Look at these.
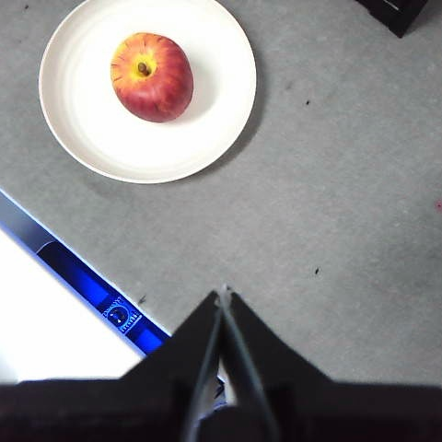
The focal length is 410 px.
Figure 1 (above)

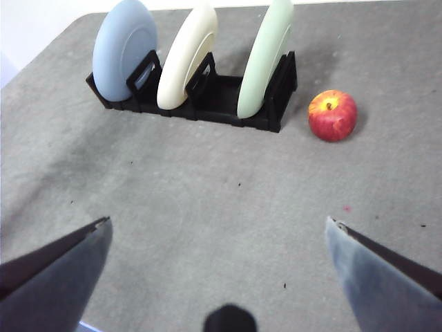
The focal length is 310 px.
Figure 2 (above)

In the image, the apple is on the right.
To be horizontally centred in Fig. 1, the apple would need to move right.
